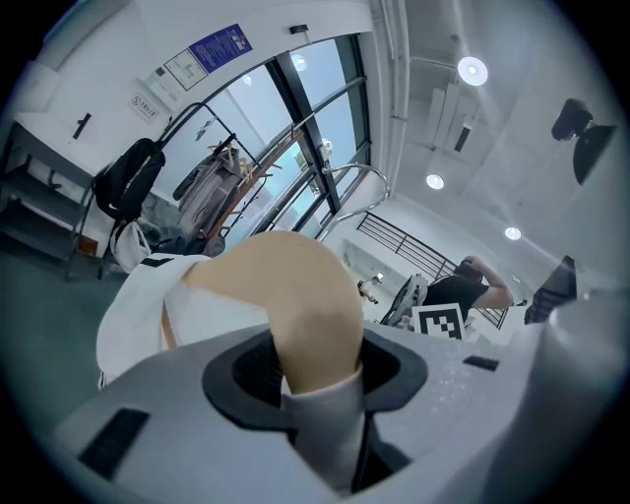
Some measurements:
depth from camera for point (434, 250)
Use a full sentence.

The distance from the camera to point (434, 250) is 4.18m.

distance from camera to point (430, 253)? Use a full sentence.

Relative to the camera, point (430, 253) sits at a depth of 4.21m.

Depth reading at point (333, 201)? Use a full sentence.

The depth of point (333, 201) is 3.61m.

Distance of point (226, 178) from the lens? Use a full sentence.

The distance between the camera and point (226, 178) comes out to 1.09m.

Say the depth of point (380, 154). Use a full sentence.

Along the camera's viewing axis, point (380, 154) is 3.55m out.

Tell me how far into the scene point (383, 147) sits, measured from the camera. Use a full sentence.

The camera is separated from point (383, 147) by 3.37m.

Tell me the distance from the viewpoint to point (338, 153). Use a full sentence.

The z-distance from the camera to point (338, 153) is 2.82m.

